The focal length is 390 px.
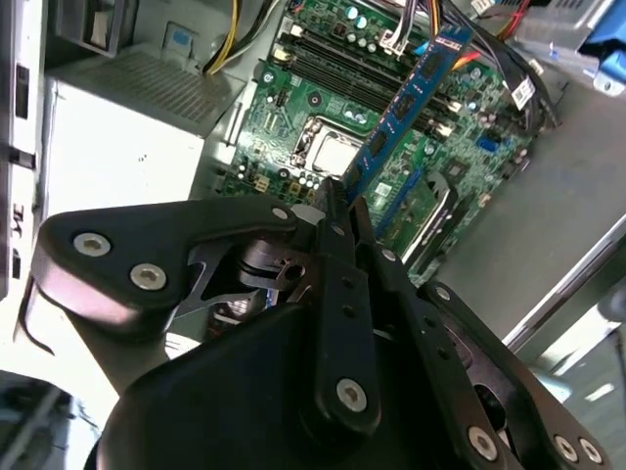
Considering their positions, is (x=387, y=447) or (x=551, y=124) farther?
(x=551, y=124)

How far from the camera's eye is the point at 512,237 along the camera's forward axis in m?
0.332

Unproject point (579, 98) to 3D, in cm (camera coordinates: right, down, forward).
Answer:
(21.9, -10.9, 31.4)

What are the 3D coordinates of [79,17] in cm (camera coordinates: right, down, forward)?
(-10.8, -10.0, 17.8)

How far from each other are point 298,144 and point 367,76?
3.22 inches

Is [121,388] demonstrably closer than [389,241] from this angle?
Yes

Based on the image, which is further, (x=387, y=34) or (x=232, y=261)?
(x=387, y=34)

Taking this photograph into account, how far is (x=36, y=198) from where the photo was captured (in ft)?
0.716

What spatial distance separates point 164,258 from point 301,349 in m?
0.034

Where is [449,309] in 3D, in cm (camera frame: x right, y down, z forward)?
(4.1, 2.3, 11.5)

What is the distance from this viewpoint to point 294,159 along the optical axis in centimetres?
35.7

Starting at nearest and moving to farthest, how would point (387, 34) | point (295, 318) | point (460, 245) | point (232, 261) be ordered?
1. point (295, 318)
2. point (232, 261)
3. point (387, 34)
4. point (460, 245)

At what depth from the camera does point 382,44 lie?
0.943 ft

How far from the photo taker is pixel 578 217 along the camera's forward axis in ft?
0.899

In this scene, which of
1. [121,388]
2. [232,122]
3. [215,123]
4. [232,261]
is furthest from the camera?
[232,122]

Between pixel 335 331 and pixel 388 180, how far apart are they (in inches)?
12.13

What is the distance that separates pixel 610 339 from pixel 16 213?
642 millimetres

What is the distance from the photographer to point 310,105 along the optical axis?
1.098 feet

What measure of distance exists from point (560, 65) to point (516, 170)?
0.132 meters

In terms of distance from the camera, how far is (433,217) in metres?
0.310

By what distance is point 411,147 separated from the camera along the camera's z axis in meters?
0.352

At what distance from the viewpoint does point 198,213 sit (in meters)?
0.098

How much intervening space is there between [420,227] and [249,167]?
165 millimetres
